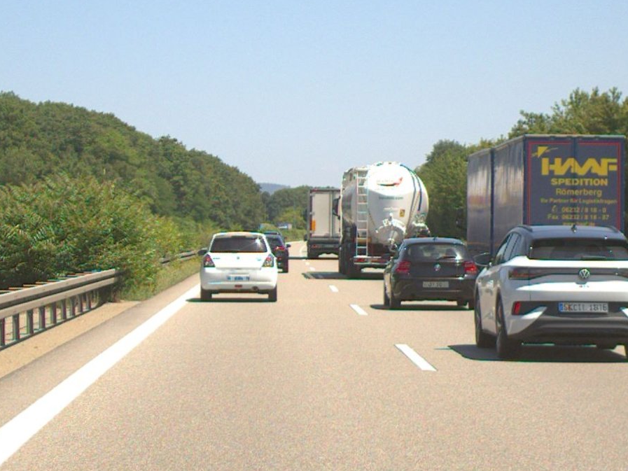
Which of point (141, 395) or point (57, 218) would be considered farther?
point (57, 218)

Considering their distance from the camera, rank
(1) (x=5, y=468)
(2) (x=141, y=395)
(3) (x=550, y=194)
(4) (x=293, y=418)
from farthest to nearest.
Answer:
(3) (x=550, y=194) → (2) (x=141, y=395) → (4) (x=293, y=418) → (1) (x=5, y=468)

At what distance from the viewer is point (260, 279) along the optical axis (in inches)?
1971

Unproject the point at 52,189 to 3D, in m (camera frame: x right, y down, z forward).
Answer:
(-5.59, -0.99, 51.26)

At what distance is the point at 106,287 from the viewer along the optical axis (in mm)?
41927

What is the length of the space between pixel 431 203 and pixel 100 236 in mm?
27992

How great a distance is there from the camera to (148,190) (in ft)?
178

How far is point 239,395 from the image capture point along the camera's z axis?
21792 mm

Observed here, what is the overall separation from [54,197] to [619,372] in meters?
26.7

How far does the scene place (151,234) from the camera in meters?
51.8

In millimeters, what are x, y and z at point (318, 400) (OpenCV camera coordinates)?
(40, 1468, 21408)

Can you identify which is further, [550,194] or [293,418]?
[550,194]

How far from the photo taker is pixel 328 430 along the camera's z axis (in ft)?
59.7

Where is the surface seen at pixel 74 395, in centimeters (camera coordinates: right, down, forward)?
(-213, 142, 2135)

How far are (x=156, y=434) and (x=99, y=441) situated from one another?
0.82m

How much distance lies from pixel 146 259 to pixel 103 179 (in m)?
1.94

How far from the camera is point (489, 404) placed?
68.5ft

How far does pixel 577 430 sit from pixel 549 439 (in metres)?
0.82

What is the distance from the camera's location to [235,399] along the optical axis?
21312 mm

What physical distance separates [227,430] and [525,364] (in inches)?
379

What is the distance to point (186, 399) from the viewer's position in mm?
21272

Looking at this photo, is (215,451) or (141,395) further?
(141,395)

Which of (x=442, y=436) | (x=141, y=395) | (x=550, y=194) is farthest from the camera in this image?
(x=550, y=194)
